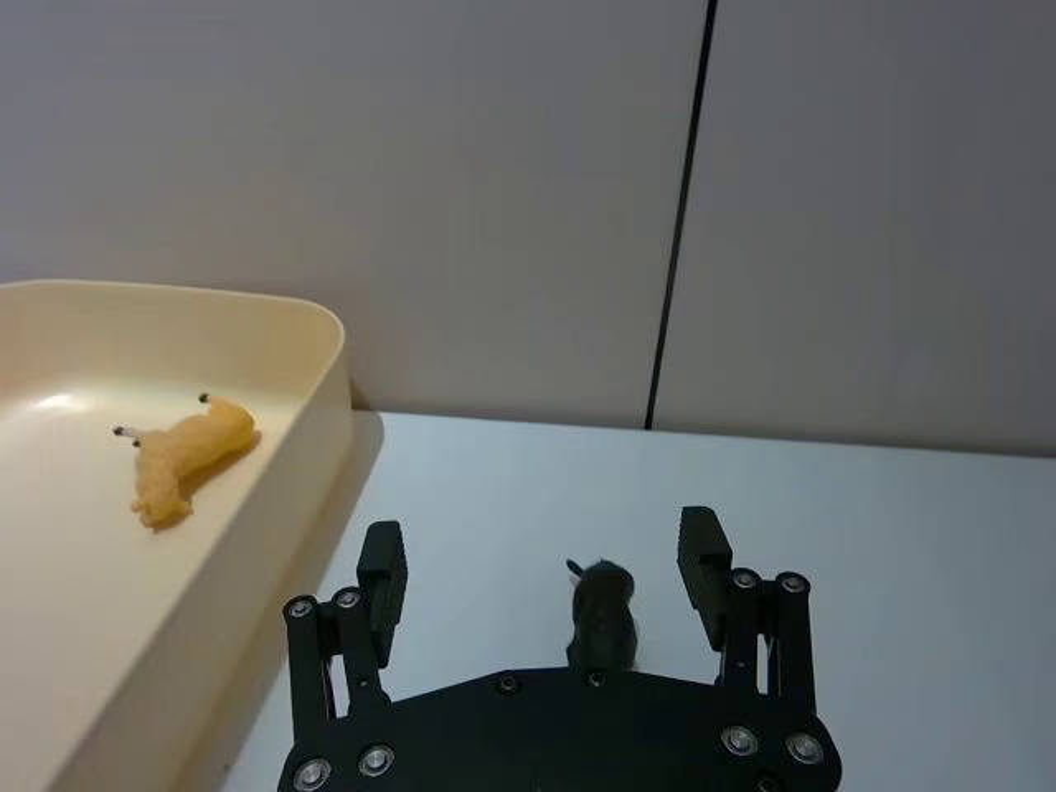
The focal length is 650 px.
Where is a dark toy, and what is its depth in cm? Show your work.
Position in the image: (603, 612)
Opposite edges: (573, 619), (634, 619)
Apparent span = 634 - 573 = 61 px
Actual span ~ 2.4 cm
Depth = focal length * actual span / apparent span = 650 * 2.4 / 61 = 25.6 cm
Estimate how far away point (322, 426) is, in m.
0.328
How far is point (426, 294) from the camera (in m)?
0.383
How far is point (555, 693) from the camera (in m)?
0.112
